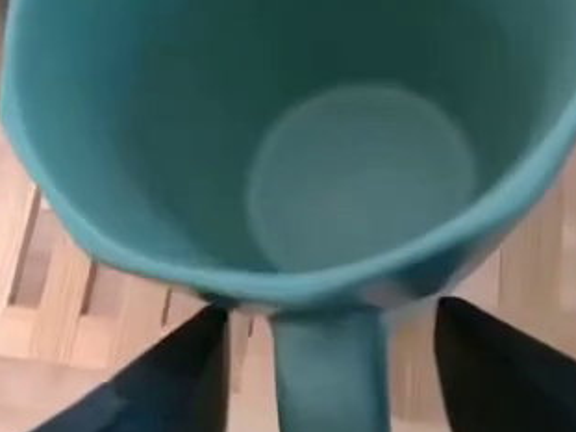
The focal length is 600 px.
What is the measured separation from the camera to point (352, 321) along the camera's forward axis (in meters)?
0.078

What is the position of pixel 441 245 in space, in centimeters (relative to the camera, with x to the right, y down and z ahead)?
(1.5, 0.3, 6.0)

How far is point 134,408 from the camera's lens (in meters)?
0.064

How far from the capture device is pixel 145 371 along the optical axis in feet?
0.242

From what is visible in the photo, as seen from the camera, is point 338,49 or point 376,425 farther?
point 338,49

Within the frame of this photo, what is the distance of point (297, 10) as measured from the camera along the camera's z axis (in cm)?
12.4

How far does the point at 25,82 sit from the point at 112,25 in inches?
0.94

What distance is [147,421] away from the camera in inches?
2.43

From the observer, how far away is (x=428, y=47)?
0.123m

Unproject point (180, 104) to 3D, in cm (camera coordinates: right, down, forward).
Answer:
(-2.2, -2.2, 11.9)

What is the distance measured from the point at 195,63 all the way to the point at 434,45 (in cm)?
4.9

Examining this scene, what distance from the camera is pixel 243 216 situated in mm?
133

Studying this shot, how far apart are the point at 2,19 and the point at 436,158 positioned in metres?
0.167

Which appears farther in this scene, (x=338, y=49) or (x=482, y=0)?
(x=338, y=49)

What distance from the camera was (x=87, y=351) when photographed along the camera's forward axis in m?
0.167

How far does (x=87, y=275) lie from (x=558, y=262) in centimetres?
12.9

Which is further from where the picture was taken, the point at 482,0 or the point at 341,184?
the point at 341,184

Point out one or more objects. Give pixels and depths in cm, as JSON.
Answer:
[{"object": "green mug", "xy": [315, 134], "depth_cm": 13.8}]
